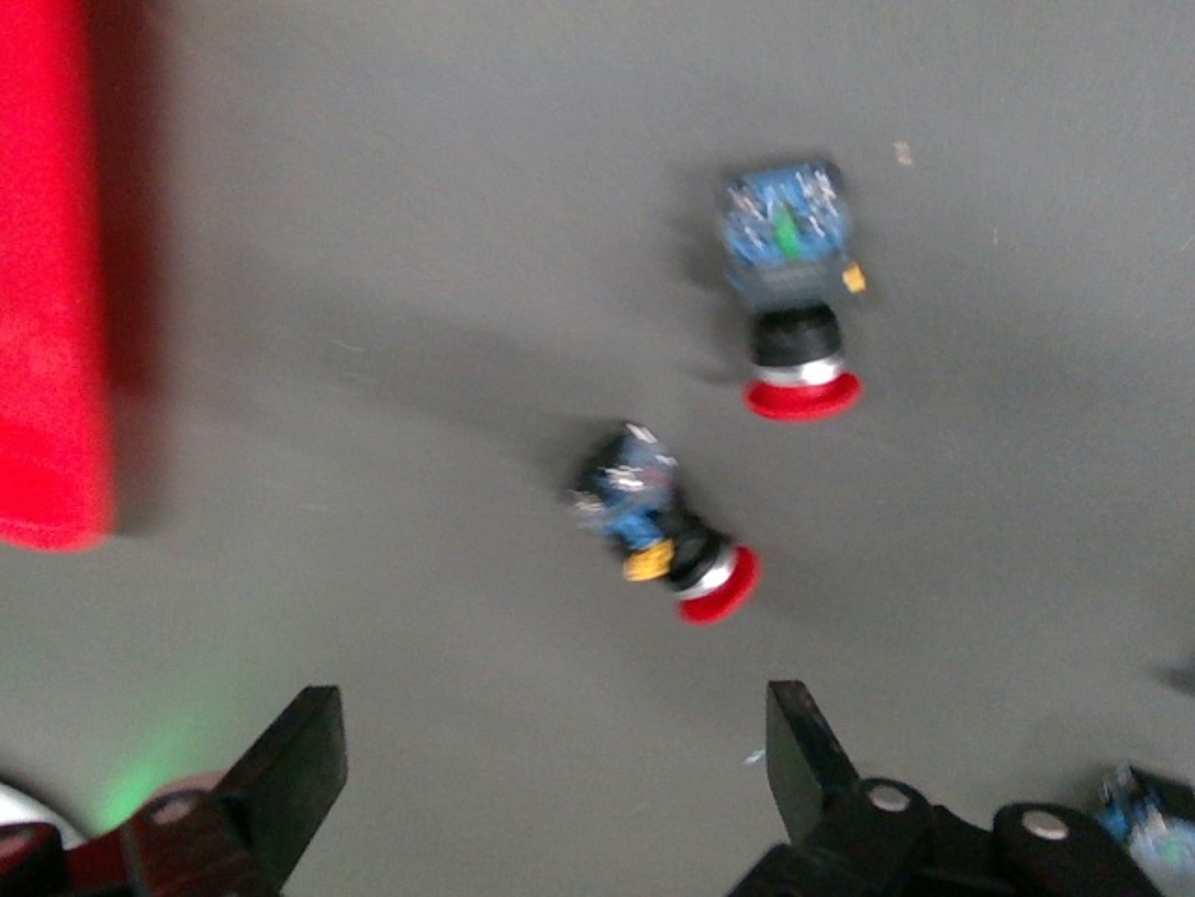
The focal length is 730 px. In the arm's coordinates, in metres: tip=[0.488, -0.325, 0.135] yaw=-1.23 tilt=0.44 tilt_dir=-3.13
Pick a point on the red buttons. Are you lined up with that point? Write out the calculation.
Red buttons: at (663, 524)
Going straight down, the gripper lands at: (620, 471)
Error right in the picture ≈ 0.016 m
Error up in the picture ≈ -0.018 m
Picture right, in the arm's axes = (cos(yaw), sin(yaw)) = (cos(-1.23), sin(-1.23)) = (0.334, -0.942)
Picture up, in the arm's axes = (-sin(yaw), cos(yaw)) = (0.942, 0.334)
Move = error right * picture right + error up * picture up = 0.016 * (0.334, -0.942) + (-0.018) * (0.942, 0.334) = (-0.012, -0.021) m
Target = tip + move = (0.488, -0.325) + (-0.012, -0.021) = (0.476, -0.346) m
Distance to move = sqrt((-0.012)^2 + (-0.021)^2) = 0.024 m
Lined up (within 0.02 m)? 0.024 >= 0.02, so no
